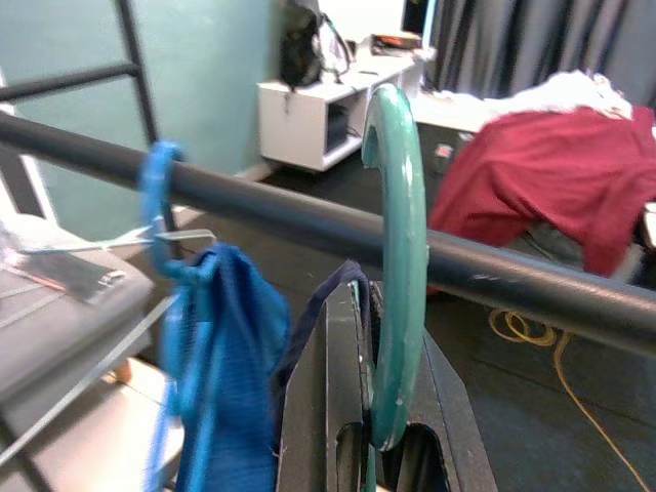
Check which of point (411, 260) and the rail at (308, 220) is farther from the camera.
The rail at (308, 220)
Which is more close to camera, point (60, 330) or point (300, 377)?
Point (300, 377)
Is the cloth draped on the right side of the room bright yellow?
No, the cloth draped on the right is dark red.
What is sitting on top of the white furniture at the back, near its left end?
It looks like a black bag or backpack.
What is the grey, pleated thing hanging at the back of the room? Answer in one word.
Curtain
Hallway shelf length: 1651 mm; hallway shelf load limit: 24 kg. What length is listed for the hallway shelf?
The hallway shelf's listed length is 1651 mm.
